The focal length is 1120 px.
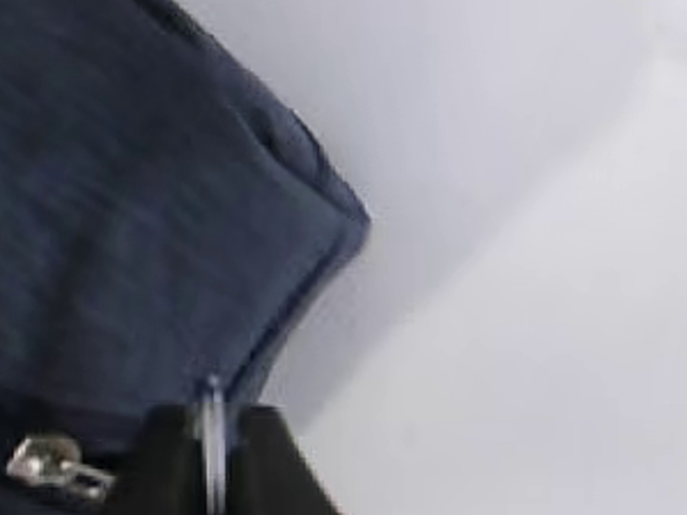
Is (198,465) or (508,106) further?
(508,106)

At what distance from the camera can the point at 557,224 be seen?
293mm

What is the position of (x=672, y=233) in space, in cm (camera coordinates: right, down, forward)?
(8.0, -0.6, 29.1)

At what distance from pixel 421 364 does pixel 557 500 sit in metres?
0.045

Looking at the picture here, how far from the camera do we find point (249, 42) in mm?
308

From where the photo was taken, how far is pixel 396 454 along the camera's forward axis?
287 millimetres

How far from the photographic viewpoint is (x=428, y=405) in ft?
0.945

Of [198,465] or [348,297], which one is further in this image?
[348,297]

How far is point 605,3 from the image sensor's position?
0.991 ft

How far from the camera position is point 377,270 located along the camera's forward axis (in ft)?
0.966

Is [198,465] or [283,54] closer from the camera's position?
[198,465]

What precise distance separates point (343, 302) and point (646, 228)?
7.7 centimetres

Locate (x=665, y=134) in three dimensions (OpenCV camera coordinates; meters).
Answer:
(0.080, -0.031, 0.295)

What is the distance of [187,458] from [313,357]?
0.187 metres

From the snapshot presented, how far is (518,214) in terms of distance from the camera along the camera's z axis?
29.4 centimetres

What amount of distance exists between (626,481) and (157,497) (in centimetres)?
20.5

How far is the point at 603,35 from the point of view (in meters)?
0.301
